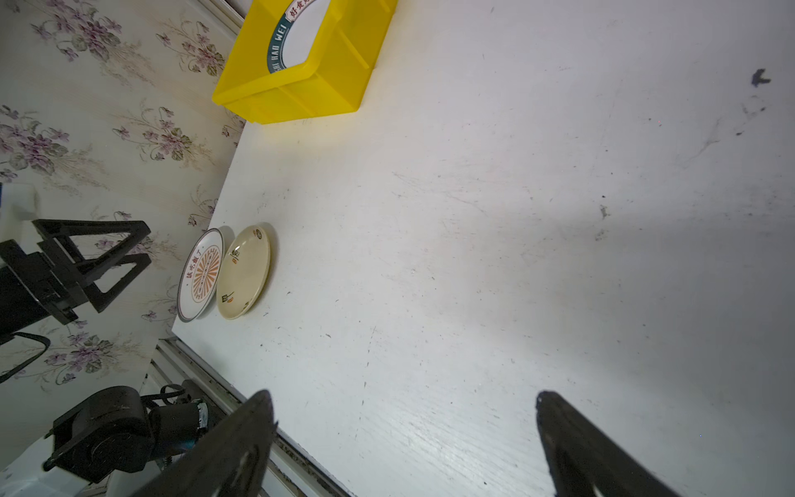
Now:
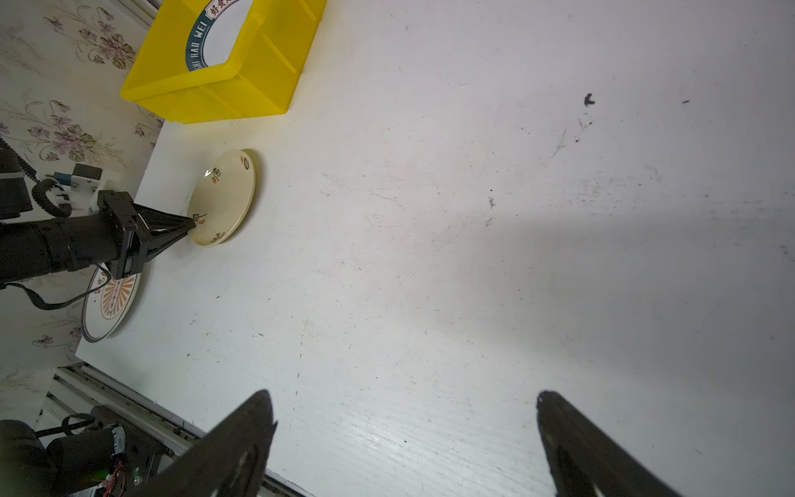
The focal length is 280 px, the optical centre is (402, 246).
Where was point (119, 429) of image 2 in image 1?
[203, 405]
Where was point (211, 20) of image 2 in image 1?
[290, 22]
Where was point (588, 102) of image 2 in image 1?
[758, 81]
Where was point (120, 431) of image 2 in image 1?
[204, 407]
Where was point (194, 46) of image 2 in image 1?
[274, 49]
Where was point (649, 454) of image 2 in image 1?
out of view
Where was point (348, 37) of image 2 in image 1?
[424, 26]
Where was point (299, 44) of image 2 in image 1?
[373, 38]
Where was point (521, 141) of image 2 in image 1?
[648, 135]
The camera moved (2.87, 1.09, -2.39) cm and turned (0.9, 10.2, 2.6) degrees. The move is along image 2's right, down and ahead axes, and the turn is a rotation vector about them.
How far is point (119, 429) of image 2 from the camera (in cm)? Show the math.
Same point in image 1: (203, 405)
Lens distortion: small, but non-square pixels can throw off triangulation
Depth ≈ 38.6 cm
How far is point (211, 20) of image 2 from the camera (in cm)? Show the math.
Same point in image 1: (290, 22)
Lens distortion: small, but non-square pixels can throw off triangulation
Depth ≈ 47.0 cm
